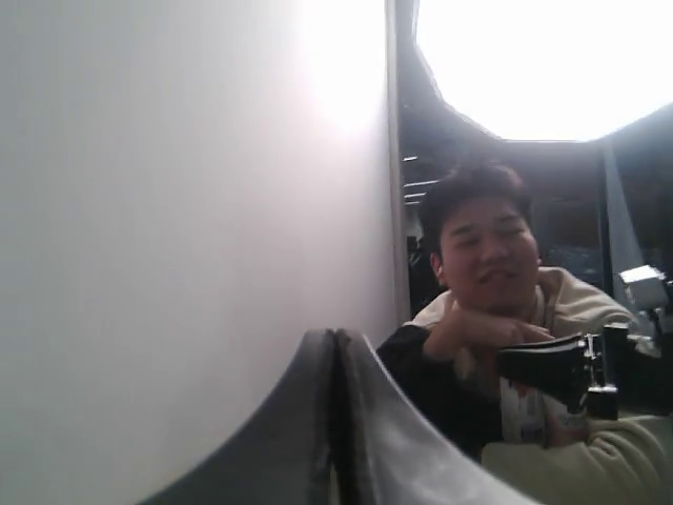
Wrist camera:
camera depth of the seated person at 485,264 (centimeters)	77.1
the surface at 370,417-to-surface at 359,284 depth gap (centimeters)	129.8
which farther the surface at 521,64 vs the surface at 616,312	surface at 521,64
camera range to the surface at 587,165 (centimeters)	186.0
